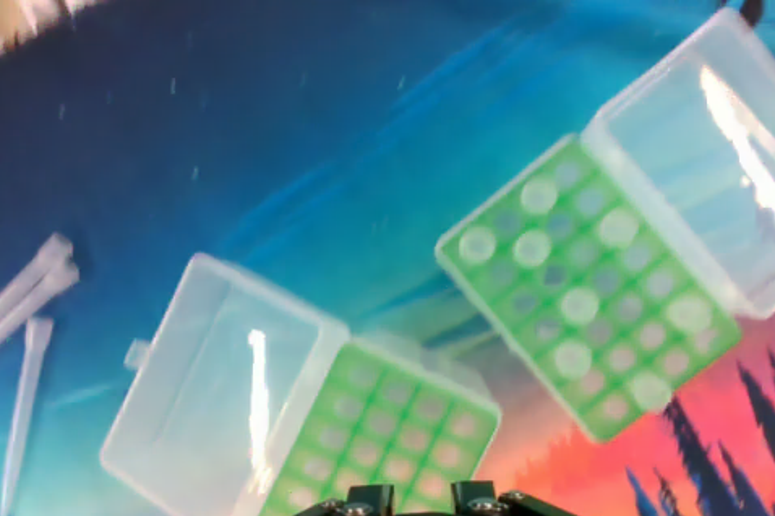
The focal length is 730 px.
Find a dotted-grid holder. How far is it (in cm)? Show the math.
Location: (556, 258)
Edges: (500, 193), (672, 391)
Apparent size = √((672 − 500)² + (391 − 193)²) = 262 px
True size ≈ 11.8 cm
Distance from the camera = focal length × true size / apparent size = 730 × 11.8 / 262 = 32.9 cm
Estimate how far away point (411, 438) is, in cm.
33.8
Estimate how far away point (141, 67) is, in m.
0.47
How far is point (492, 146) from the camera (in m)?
0.46
